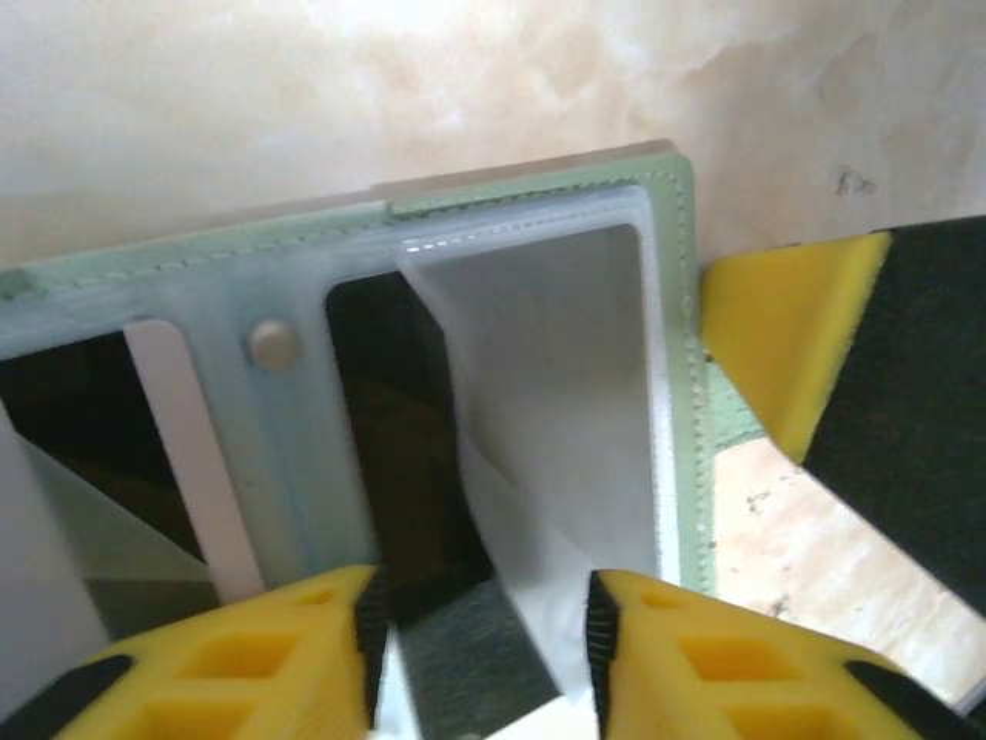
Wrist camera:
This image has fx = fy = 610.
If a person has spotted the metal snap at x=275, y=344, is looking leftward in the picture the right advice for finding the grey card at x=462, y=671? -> no
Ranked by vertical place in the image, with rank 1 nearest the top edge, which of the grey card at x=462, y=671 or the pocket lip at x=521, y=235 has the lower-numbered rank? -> the pocket lip
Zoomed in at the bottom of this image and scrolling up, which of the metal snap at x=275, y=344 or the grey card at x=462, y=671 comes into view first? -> the grey card
